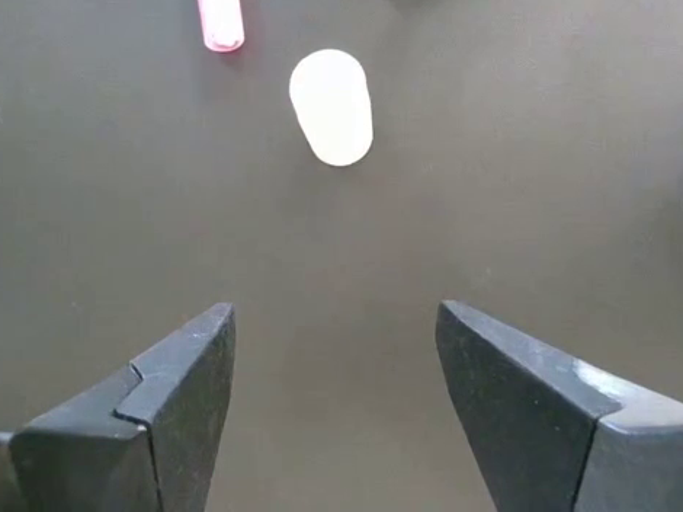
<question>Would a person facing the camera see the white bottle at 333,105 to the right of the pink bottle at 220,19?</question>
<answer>no</answer>
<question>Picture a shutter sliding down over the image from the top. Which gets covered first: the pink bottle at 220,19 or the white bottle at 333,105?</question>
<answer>the pink bottle</answer>
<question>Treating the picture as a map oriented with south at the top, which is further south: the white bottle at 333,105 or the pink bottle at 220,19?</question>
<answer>the pink bottle</answer>
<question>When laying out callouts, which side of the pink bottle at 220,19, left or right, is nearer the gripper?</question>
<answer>right</answer>
